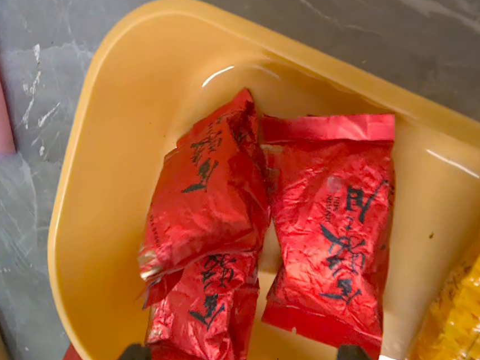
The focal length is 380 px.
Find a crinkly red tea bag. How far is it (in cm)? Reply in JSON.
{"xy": [209, 214], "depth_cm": 13.8}
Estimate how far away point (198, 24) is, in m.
0.140
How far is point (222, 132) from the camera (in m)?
0.161
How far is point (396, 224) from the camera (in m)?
0.169
